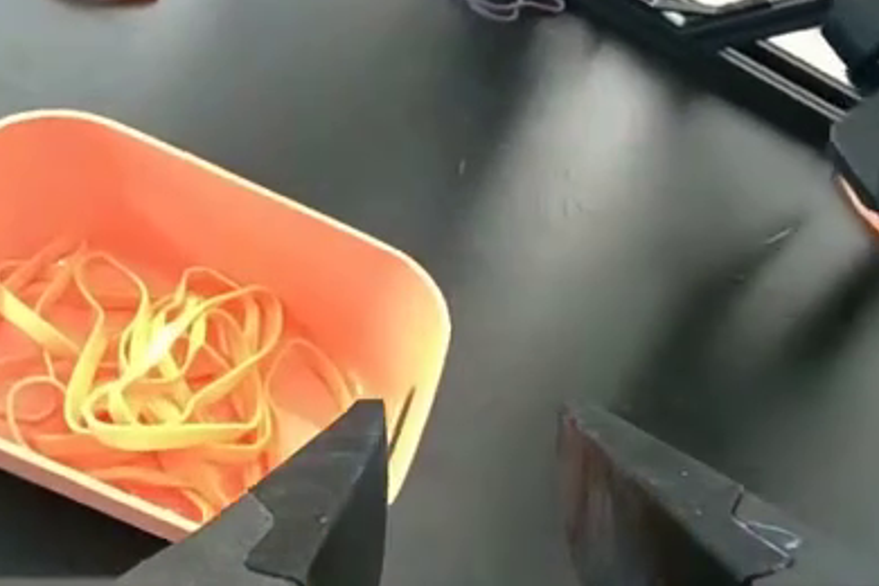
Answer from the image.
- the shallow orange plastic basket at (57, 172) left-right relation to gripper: left
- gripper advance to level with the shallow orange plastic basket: 139 mm
